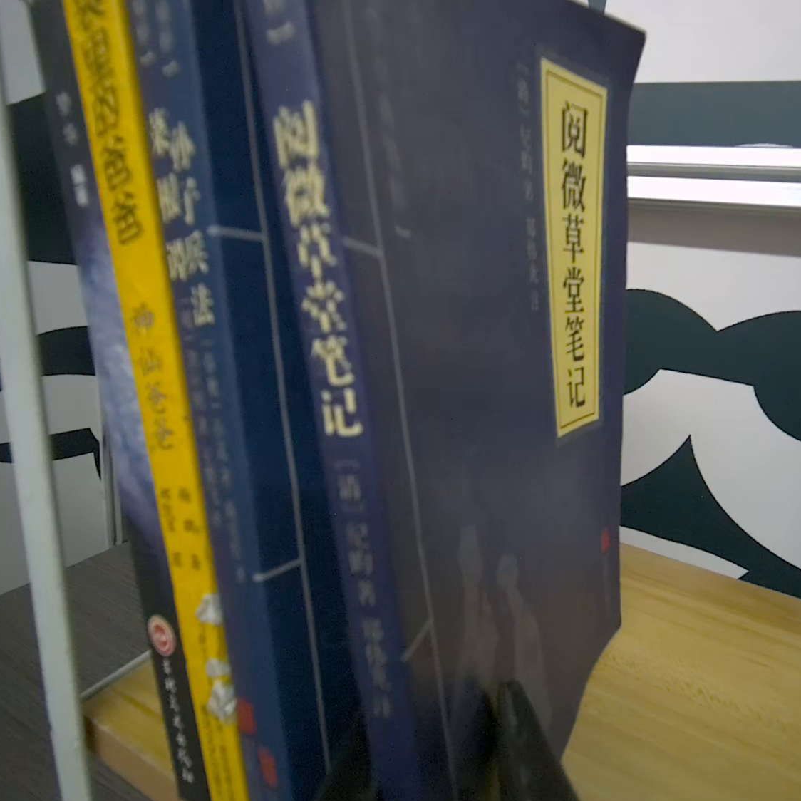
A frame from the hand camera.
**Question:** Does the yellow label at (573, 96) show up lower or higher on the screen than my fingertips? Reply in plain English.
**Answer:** The yellow label at (573, 96) is higher in the picture.

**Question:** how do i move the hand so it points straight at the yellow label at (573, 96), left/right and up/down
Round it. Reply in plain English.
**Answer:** Before approaching the yellow label at (573, 96), the arm must first move 0.03 metres right and 0.10 metres up.

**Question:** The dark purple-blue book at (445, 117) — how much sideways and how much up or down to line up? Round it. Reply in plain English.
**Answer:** To face the dark purple-blue book at (445, 117) head-on, the hand should translate 0.00 metres left and 0.10 metres up.

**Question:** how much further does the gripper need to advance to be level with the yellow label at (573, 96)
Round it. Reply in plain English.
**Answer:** Projected onto the approach axis, the distance from the fingertips to the yellow label at (573, 96) comes to 0.08 metres.

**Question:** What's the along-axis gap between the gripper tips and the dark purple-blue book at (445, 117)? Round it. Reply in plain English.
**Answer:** The approach-axis offset between the TCP and the dark purple-blue book at (445, 117) is 0.03 metres.

